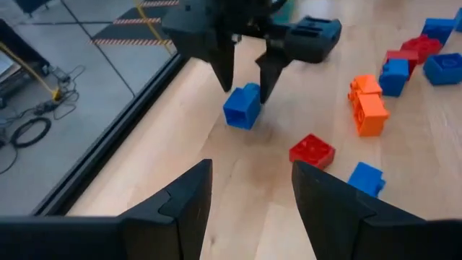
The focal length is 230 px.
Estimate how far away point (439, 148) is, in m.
0.23
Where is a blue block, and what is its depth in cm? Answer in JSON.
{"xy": [443, 64], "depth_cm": 27.2}
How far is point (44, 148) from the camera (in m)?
1.65
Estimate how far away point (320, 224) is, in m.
0.08
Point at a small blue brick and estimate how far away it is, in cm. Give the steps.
Location: (393, 76)
Endpoints: (392, 96), (395, 59)
Span in the image = sqrt((395 - 392)^2 + (96 - 59)^2) = 37 px
Real span ≈ 4.3 cm
Depth = focal length * real span / span in the image = 230 * 4.3 / 37 = 26.7 cm
